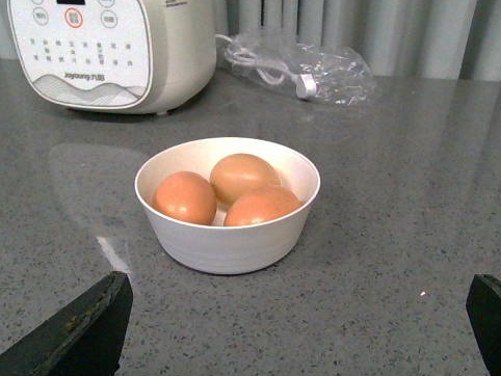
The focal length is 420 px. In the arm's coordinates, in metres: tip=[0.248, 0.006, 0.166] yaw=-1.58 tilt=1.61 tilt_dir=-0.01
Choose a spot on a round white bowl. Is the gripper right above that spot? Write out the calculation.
Round white bowl: at (214, 248)
Going straight down, the gripper lands: below the picture
Offset right in the picture ≈ -0.034 m
Offset up in the picture ≈ 0.113 m
Picture right, in the arm's axes = (cos(yaw), sin(yaw)) = (cos(-1.58), sin(-1.58)) = (-0.009, -1.000)
Picture up, in the arm's axes = (-sin(yaw), cos(yaw)) = (1.000, -0.009)
Move = offset right × picture right + offset up × picture up = -0.034 × (-0.009, -1.000) + 0.113 × (1.000, -0.009) = (0.113, 0.033) m
Goal = tip + move = (0.248, 0.006) + (0.113, 0.033) = (0.361, 0.039) m
Length of the move = √(0.113² + 0.033²) = 0.118 m
Lined up (within 0.02 m)? 0.118 ≥ 0.02, so no
